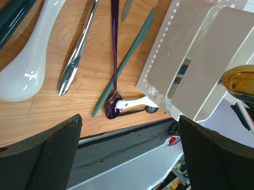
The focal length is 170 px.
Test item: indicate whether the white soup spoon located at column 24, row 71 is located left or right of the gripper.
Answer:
Left
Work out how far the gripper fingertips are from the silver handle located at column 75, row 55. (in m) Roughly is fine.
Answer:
0.11 m
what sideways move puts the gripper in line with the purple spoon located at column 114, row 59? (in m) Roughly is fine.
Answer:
Left by 0.02 m
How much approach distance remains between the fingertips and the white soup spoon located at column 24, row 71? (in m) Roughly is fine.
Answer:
0.04 m
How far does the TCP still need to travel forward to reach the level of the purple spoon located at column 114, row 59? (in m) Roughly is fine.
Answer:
0.12 m
